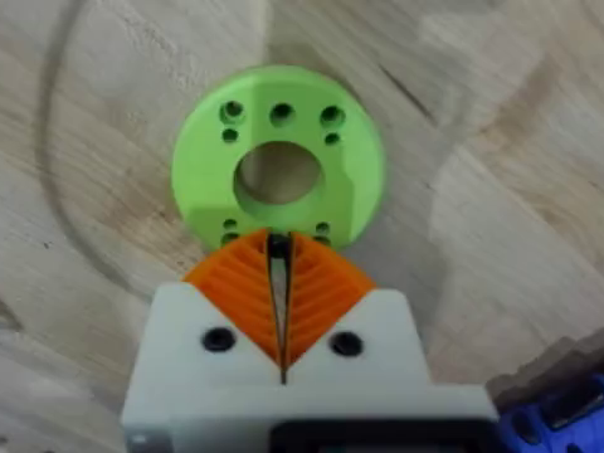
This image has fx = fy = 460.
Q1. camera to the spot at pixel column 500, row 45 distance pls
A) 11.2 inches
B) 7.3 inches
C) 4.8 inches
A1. B)

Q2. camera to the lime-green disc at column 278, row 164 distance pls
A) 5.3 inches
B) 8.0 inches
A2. B)

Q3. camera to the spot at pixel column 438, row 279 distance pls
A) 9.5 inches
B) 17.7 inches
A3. A)

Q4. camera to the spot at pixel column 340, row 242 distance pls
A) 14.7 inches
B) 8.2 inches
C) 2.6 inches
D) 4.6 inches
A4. B)

